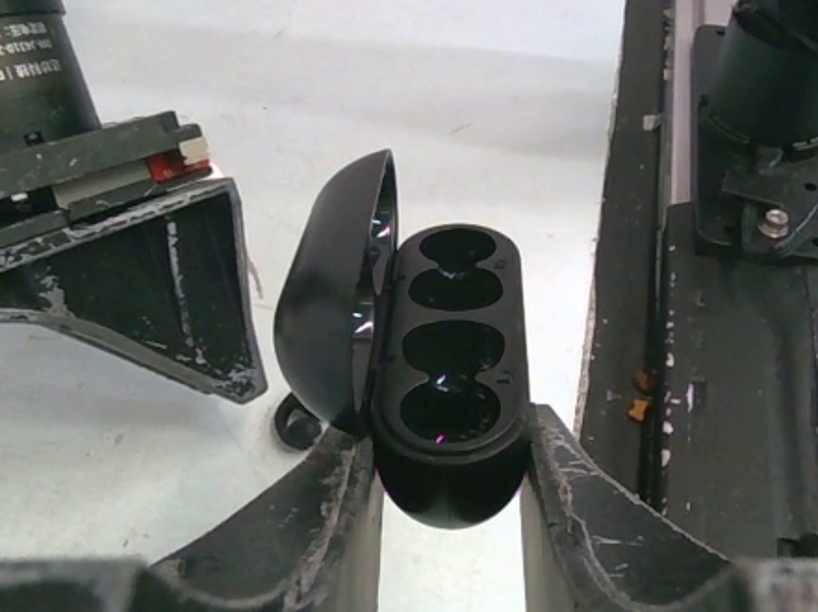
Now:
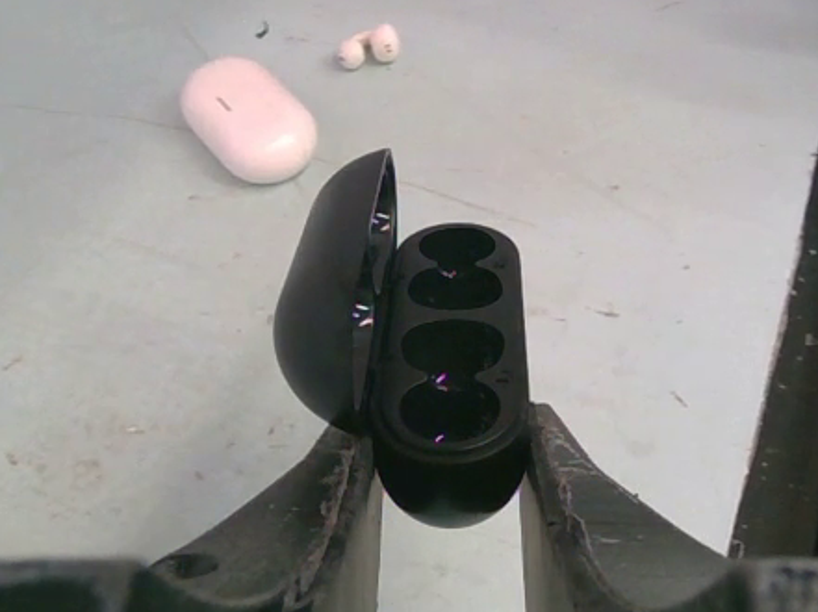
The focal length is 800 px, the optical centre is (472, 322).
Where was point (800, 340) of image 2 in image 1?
[602, 396]
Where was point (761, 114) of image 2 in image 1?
[547, 210]
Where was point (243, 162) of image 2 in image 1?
hidden
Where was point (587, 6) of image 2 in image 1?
[391, 134]
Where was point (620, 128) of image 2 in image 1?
hidden
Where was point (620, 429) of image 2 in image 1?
hidden
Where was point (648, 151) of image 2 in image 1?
hidden
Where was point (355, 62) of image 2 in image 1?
hidden
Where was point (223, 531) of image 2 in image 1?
on the gripper
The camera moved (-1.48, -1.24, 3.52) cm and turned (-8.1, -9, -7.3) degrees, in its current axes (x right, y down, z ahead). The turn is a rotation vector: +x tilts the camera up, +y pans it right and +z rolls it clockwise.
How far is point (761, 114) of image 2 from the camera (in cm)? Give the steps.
In image 1: (547, 210)
Lens distortion: small
With the camera's turn undone = (547, 210) rotated by (8.1, 9, 7.3) degrees = (703, 106)
Shift in x = 703 - 761 = -58 px
Pixels from centre = 703 - 472 = 231 px
Depth = (focal length × move right - pixels from centre × move ahead) / shift = (800 × (-1.48) - 231 × 3.52) / (-58) = (-1184 - 813.12) / (-58) = -1997.12 / (-58) = 34.4 cm
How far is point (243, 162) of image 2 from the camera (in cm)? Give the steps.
In image 1: hidden, so can't triangulate
Depth ≈ 30.5 cm
